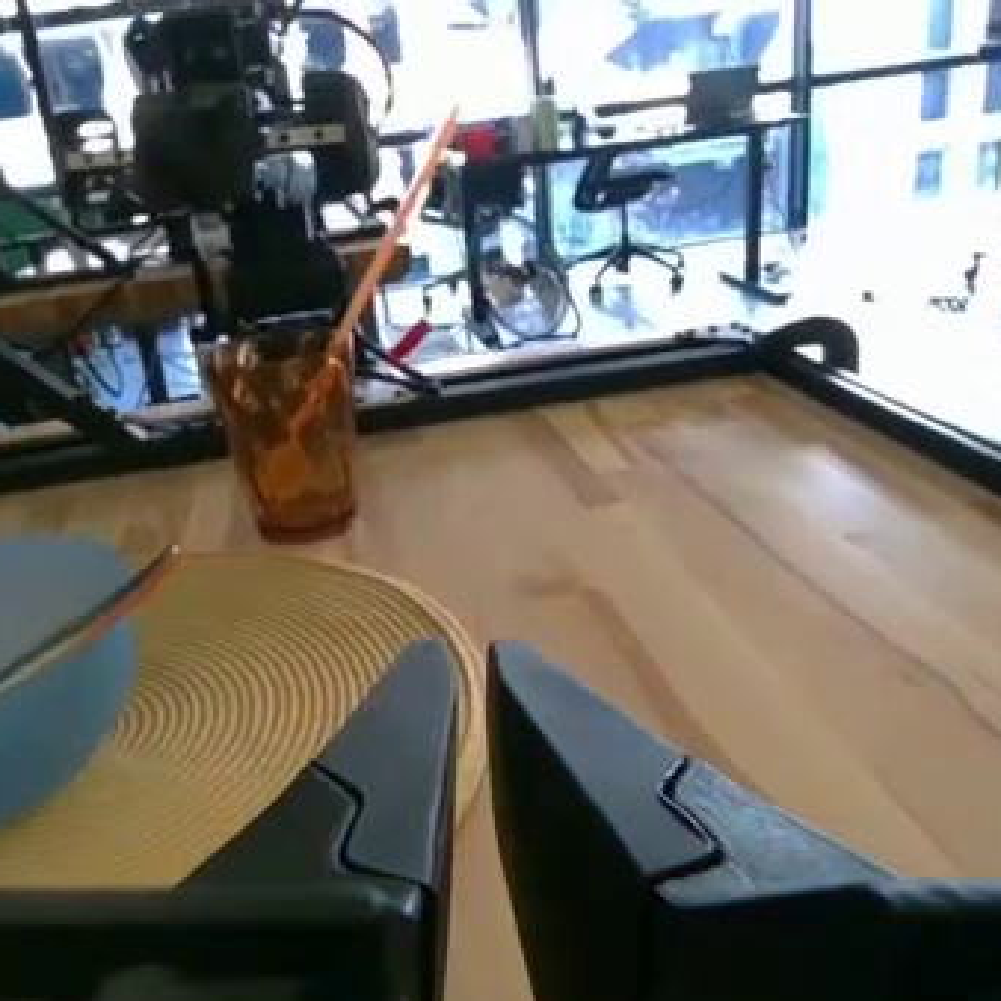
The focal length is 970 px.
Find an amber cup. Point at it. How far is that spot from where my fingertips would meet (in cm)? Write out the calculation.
Where the fingertips would meet: at (489, 691), depth ≈ 10.9 cm
Amber cup: at (276, 380), depth ≈ 52.9 cm
Forward = object depth − fingertip depth = 52.9 − 10.9 = 42.0 cm
Right of the fingertips ≈ -7.5 cm
Down from the fingertips ≈ -9.9 cm
Distance = √(forward² + right² + down²) = √(42.0² + (-7.5)² + (-9.9)²) = 43.8 cm
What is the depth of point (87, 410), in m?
0.71
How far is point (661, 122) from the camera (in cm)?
426.0
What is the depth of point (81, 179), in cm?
55.0
